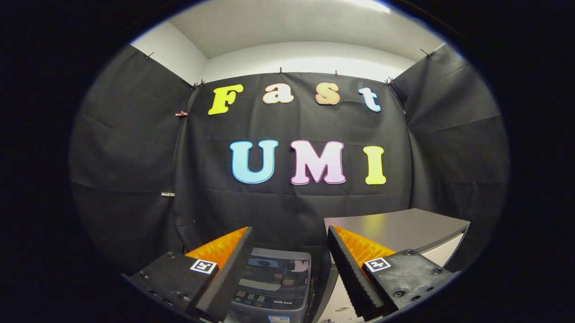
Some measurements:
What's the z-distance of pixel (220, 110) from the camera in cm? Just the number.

102.6

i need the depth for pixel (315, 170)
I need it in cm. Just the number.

93.5

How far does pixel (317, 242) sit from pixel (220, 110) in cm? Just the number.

125.6

